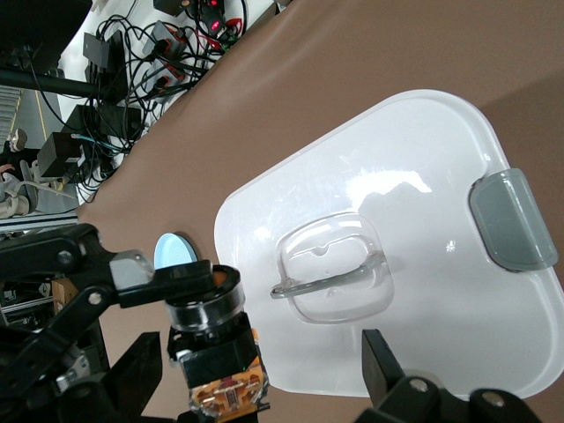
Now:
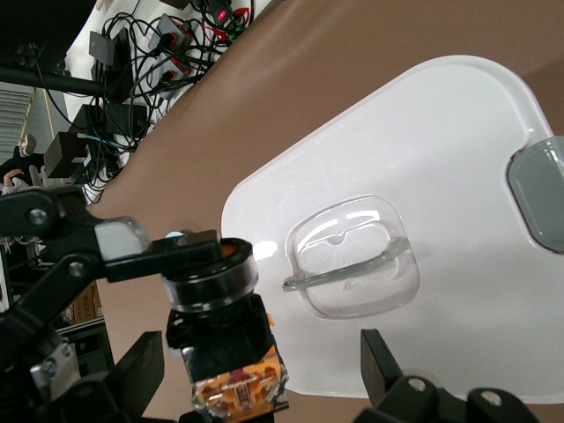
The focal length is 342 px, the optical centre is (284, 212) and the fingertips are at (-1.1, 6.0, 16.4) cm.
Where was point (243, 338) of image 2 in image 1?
[232, 351]
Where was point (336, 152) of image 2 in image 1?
[320, 170]
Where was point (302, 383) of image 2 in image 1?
[291, 382]
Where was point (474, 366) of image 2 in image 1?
[447, 360]
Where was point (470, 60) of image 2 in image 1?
[439, 95]
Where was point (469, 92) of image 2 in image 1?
[437, 125]
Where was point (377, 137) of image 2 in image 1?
[357, 159]
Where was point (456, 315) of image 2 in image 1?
[425, 321]
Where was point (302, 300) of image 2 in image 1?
[289, 306]
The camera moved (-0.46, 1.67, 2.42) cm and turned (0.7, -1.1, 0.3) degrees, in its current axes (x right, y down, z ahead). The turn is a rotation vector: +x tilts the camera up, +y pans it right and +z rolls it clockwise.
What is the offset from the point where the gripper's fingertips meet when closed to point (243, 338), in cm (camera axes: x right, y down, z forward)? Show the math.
Match in image 1: (232, 351)
Lens distortion: small
Corrected for the turn = (232, 351) rotated by (-0.7, 1.1, -0.3) degrees = (239, 356)
Shift in y = 356 - 338 = 18 px
Pixels from centre = 356 - 212 = 144 px
Depth = (focal length * move down - pixels from centre * move ahead) / shift = (342 * 1.67 - 144 * 2.42) / 18 = (571.14 - 348.48) / 18 = 222.66 / 18 = 12.4 cm
Right of the camera = (x - centre x) * depth / focal length = (243 - 284) * 12.4 / 342 = -1.5 cm
Down from the camera = (y - centre y) * depth / focal length = (338 - 212) * 12.4 / 342 = 4.6 cm
Offset = (right, down, depth) - fingertips = (-1.5, 4.6, 12.4) - (-1.1, 6.0, 16.4) = (-0.4, -1.4, -4.0) cm
Between the fingers? no
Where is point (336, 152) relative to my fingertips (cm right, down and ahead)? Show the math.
Match in image 1: (320, 170)
Lens distortion: small
Corrected for the turn = (320, 170) rotated by (-0.7, 1.1, -0.3) degrees = (326, 174)
Shift in y = 174 - 152 = 22 px
Pixels from centre = 174 - 212 = -38 px
Depth = (focal length * move down - pixels from centre * move ahead) / shift = (342 * 1.67 - (-38) * 2.42) / 22 = (571.14 - (-91.96)) / 22 = 663.1 / 22 = 30.1 cm
Right of the camera = (x - centre x) * depth / focal length = (336 - 284) * 30.1 / 342 = 4.6 cm
Down from the camera = (y - centre y) * depth / focal length = (152 - 212) * 30.1 / 342 = -5.3 cm
Offset = (right, down, depth) - fingertips = (4.6, -5.3, 30.1) - (-1.1, 6.0, 16.4) = (5.7, -11.3, 13.7) cm
Between the fingers? no
